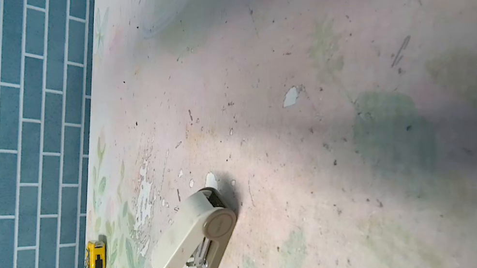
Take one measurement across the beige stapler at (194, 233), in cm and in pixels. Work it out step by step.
Actual size: about 4.4 cm
Edge pixels: (172, 223), (225, 248)
Size in pixels = sqrt((225 - 172)^2 + (248 - 223)^2) = 59 px
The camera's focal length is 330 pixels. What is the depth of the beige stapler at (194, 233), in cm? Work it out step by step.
Distance from the camera = focal length * actual size / size in pixels = 330 * 4.4 / 59 = 24.6 cm
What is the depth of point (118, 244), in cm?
48.4
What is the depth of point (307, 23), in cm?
18.5
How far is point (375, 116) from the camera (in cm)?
14.9
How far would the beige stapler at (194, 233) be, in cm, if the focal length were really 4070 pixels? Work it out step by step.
Distance from the camera = focal length * actual size / size in pixels = 4070 * 4.4 / 59 = 303.5 cm
